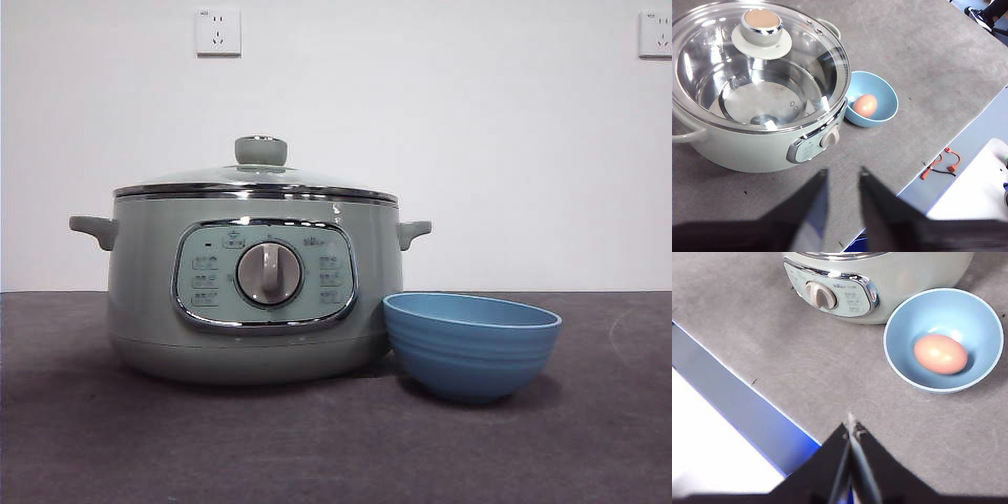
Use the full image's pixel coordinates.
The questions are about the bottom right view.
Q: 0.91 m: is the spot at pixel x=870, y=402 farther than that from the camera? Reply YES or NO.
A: NO
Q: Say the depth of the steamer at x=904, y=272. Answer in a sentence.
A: The steamer at x=904, y=272 sits about 0.332 m away.
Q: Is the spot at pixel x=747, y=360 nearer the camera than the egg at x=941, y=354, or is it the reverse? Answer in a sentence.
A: The egg at x=941, y=354 is nearer.
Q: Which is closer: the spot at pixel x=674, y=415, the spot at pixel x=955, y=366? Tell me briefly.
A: Looks like the spot at pixel x=955, y=366.
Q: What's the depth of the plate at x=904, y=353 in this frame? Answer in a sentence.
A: The plate at x=904, y=353 sits about 0.382 m away.
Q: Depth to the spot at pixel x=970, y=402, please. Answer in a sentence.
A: The camera is 0.362 m from the spot at pixel x=970, y=402.
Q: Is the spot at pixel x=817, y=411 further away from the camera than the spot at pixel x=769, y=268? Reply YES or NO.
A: NO
